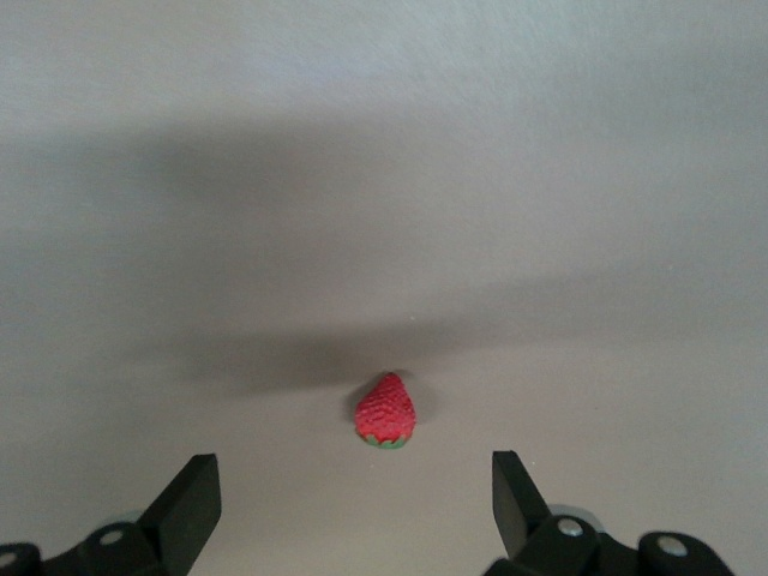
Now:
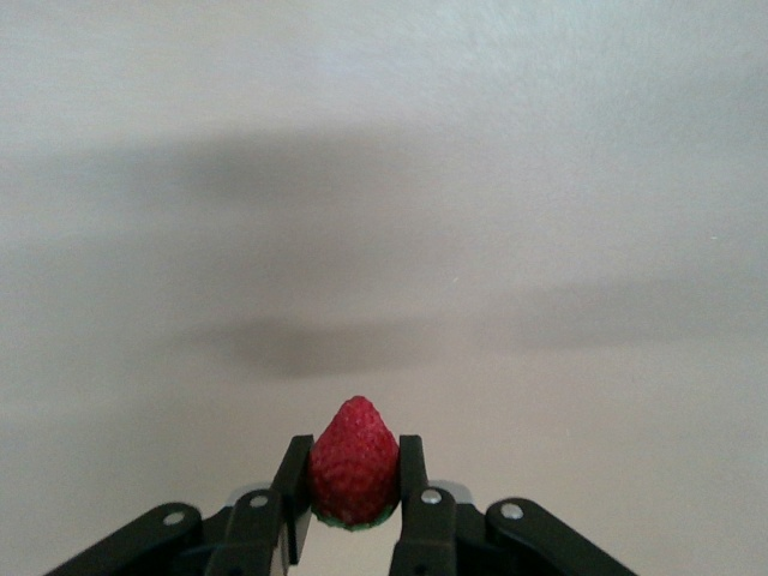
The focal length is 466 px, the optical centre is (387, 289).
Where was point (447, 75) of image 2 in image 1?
[396, 113]
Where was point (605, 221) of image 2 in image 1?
[562, 254]
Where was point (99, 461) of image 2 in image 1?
[45, 515]
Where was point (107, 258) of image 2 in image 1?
[43, 307]
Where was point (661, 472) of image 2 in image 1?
[625, 491]
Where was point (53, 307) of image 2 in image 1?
out of view
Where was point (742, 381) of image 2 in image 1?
[698, 401]
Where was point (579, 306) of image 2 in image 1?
[538, 338]
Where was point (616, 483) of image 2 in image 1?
[581, 504]
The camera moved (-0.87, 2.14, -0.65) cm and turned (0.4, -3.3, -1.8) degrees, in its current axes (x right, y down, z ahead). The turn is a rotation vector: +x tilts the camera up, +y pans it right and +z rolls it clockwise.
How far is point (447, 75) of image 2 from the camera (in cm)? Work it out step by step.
Match in image 1: (396, 113)
Lens distortion: small
With the camera's turn undone = (396, 113) rotated by (-0.4, 3.3, 1.8) degrees = (428, 117)
Disparity in y = 117 - 75 = 42 px
Pixels from centre = 117 - 289 = -172 px
Depth = (focal length * move down - pixels from centre * move ahead) / disparity = (466 * 2.14 - (-172) * (-0.65)) / 42 = (997.24 - 111.8) / 42 = 885.44 / 42 = 21.1 cm
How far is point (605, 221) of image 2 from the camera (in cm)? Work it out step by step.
Match in image 1: (562, 254)
Lens distortion: small
With the camera's turn undone = (562, 254) rotated by (-0.4, 3.3, 1.8) degrees = (594, 263)
Disparity in y = 263 - 221 = 42 px
Pixels from centre = 263 - 289 = -26 px
Depth = (focal length * move down - pixels from centre * move ahead) / disparity = (466 * 2.14 - (-26) * (-0.65)) / 42 = (997.24 - 16.9) / 42 = 980.34 / 42 = 23.3 cm
